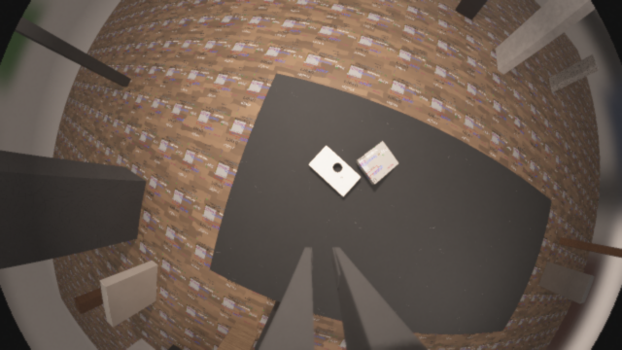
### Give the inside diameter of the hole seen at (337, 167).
0.021 m

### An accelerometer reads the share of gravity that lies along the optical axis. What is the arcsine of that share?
85 degrees

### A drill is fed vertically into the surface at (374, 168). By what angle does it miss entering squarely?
16 degrees

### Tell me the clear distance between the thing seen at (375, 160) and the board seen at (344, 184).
0.013 m

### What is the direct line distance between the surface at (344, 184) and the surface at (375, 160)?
0.079 m

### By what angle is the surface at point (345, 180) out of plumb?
89 degrees

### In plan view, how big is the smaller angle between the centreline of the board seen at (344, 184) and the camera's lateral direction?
43 degrees

